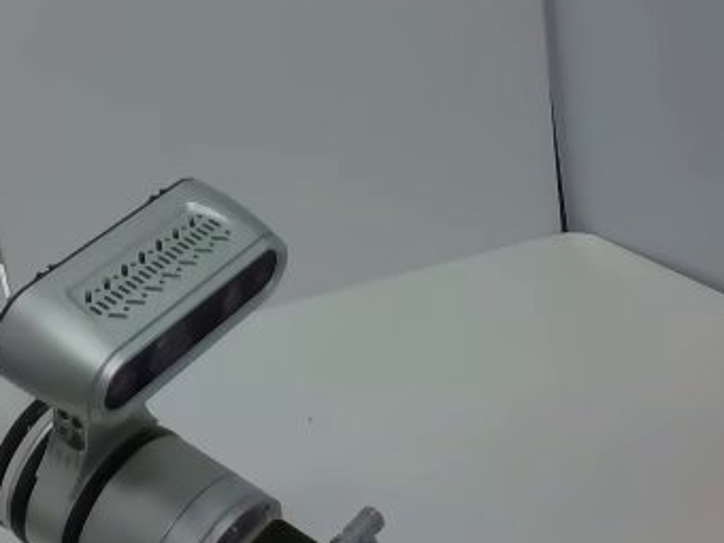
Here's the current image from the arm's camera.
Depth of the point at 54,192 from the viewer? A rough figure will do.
Somewhere near 0.81 m.

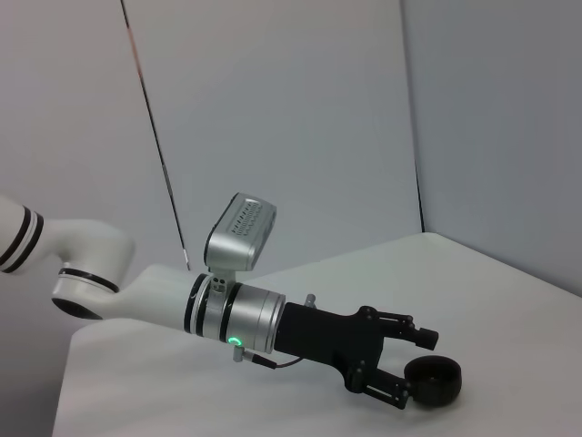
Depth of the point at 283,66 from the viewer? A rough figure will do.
Somewhere near 0.81 m.

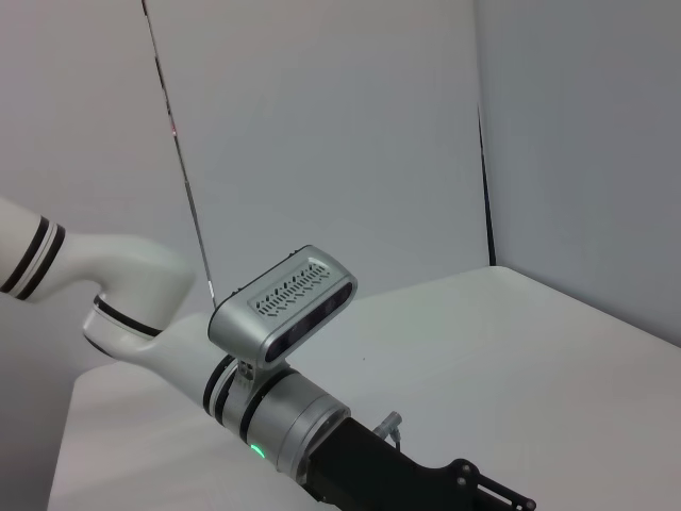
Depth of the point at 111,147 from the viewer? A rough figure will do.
Somewhere near 0.74 m.

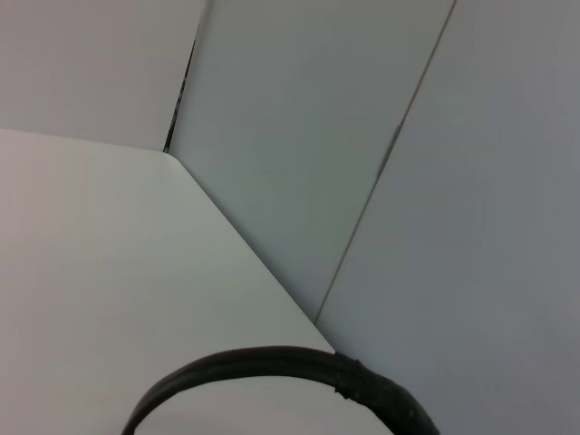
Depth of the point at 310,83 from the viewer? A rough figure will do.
Somewhere near 0.55 m.

